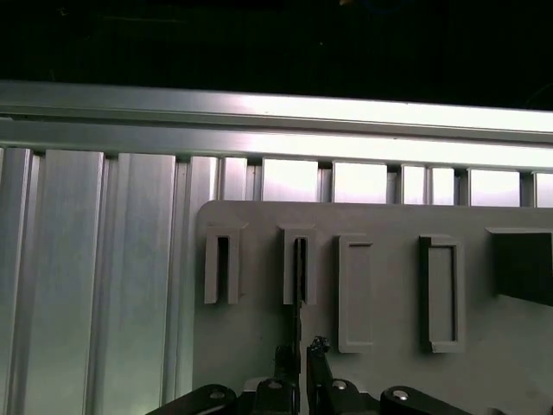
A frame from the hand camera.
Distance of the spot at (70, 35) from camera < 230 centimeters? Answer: Yep.
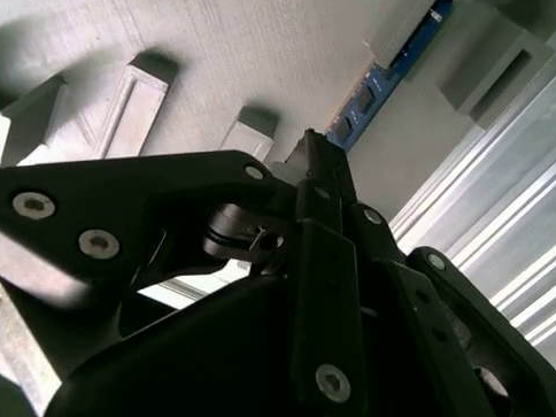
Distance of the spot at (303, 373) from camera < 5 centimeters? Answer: Nope.
